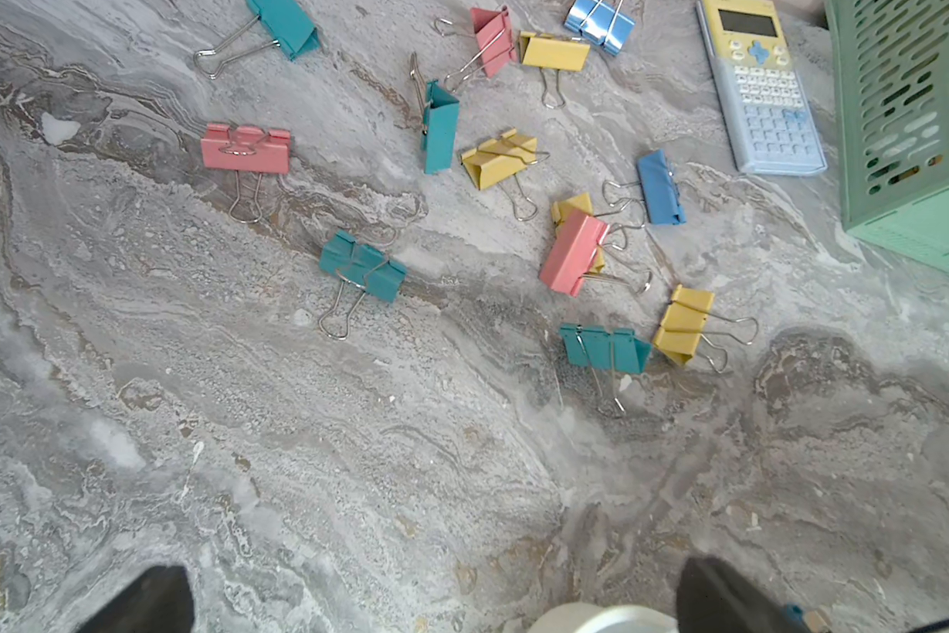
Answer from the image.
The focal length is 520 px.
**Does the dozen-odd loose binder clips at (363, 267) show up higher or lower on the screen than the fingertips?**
Higher.

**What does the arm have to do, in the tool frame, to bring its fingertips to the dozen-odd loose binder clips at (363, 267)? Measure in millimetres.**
Left: 42 mm, down: 41 mm, forward: 214 mm.

